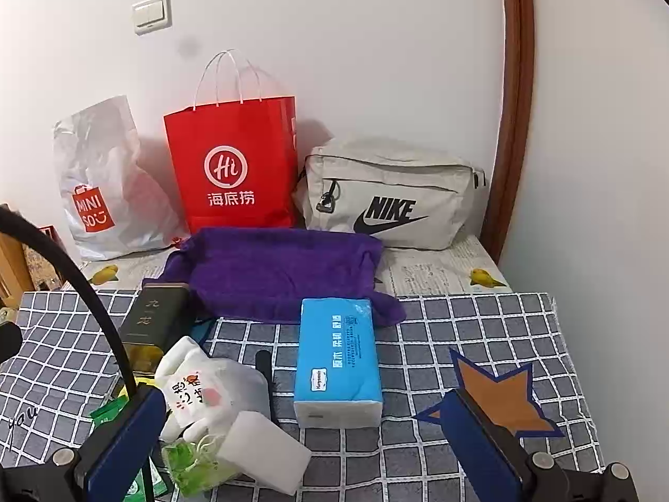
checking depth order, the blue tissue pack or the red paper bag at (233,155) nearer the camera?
The blue tissue pack
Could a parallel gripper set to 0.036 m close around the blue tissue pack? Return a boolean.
False
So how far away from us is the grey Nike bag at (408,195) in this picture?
Roughly 0.557 m
